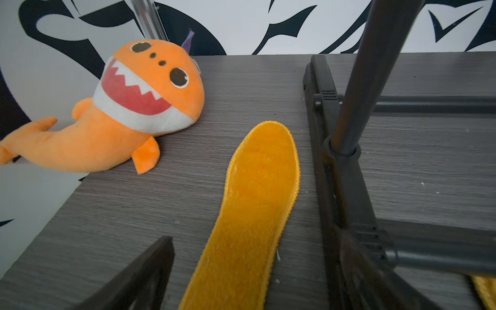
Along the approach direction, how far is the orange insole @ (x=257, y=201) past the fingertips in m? 0.065 m
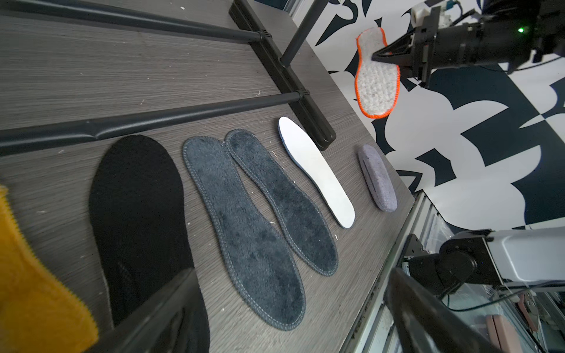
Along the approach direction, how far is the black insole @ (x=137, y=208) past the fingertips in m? 0.095 m
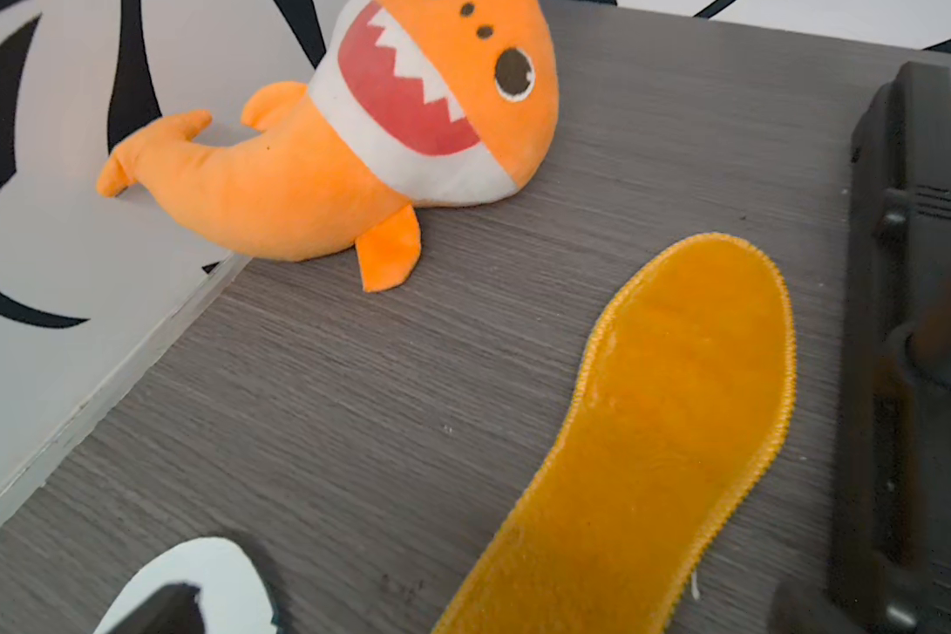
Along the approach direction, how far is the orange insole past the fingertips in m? 0.083 m
